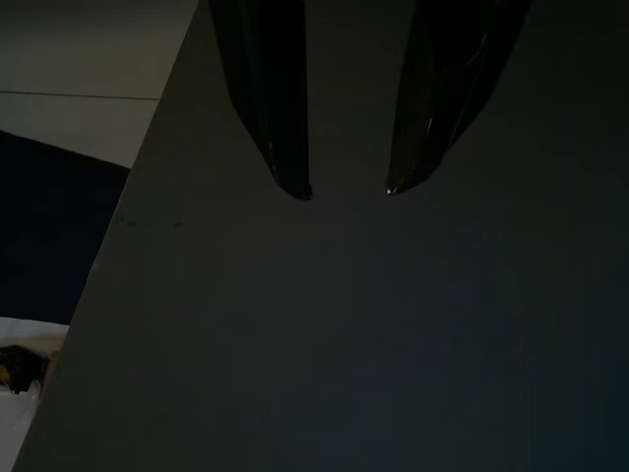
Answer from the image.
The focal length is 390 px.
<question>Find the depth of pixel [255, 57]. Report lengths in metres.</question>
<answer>Around 0.067 metres.</answer>
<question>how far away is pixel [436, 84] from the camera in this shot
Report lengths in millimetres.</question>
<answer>The camera is 71 millimetres from pixel [436, 84].</answer>
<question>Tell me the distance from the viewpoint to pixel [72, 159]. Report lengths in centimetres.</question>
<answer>About 95.4 centimetres from the camera.</answer>
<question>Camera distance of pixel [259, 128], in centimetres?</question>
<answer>Pixel [259, 128] sits about 7.9 centimetres away.</answer>
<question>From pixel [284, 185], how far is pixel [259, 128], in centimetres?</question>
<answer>Looks like 2.8 centimetres.</answer>
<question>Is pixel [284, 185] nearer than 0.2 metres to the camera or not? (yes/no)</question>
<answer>Yes</answer>
